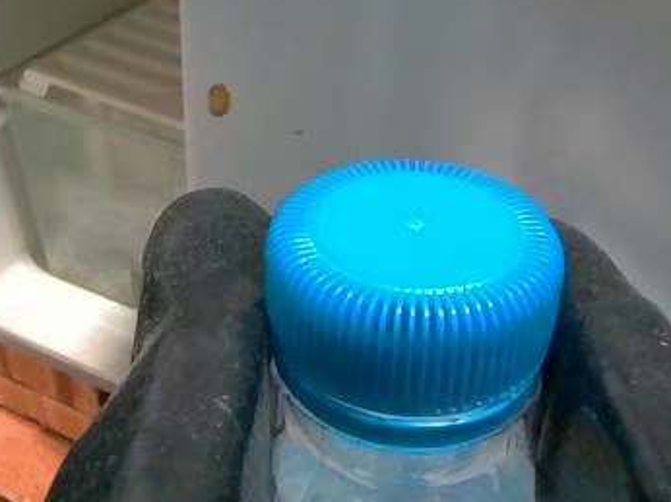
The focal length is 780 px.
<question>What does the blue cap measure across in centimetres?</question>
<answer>2.6 centimetres</answer>
